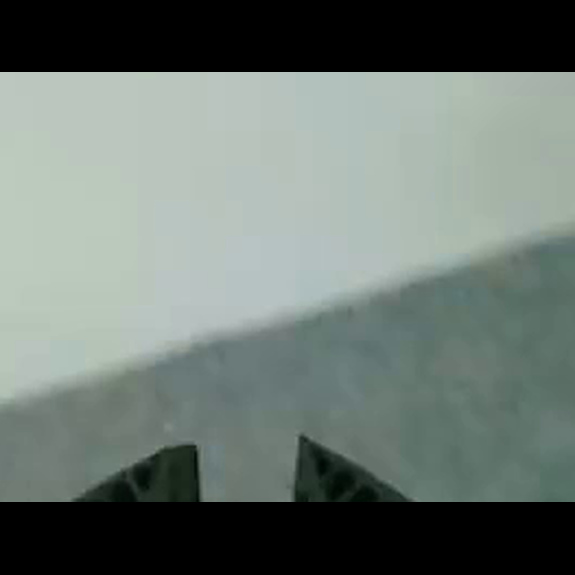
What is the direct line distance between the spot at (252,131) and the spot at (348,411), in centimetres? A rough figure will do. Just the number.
16
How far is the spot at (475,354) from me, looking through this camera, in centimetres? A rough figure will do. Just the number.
53
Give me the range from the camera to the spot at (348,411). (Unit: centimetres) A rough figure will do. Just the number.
53
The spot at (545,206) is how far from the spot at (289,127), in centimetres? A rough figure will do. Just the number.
15
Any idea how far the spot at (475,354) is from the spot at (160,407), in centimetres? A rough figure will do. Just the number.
19
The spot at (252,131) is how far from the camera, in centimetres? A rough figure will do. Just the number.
51
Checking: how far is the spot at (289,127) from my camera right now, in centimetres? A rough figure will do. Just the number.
51
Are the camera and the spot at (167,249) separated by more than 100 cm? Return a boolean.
False
